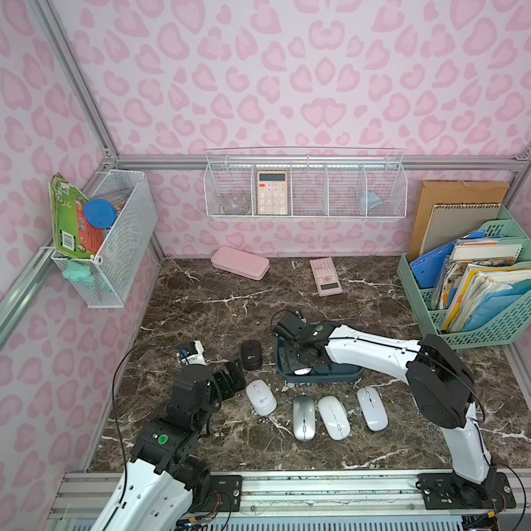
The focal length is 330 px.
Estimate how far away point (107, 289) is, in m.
0.768
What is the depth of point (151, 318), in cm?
106.4
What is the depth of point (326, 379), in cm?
92.2
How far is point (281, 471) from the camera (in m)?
0.783
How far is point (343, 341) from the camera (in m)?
0.625
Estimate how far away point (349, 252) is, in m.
1.271
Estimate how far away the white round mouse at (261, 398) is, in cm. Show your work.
Physical size ~ 10.2 cm
Opposite edges: (251, 381), (271, 414)
Apparent size = sqrt((271 - 251)**2 + (414 - 381)**2) = 39 px
Depth = focal length * physical size / apparent size = 330 * 10.2 / 39 = 86.3 cm
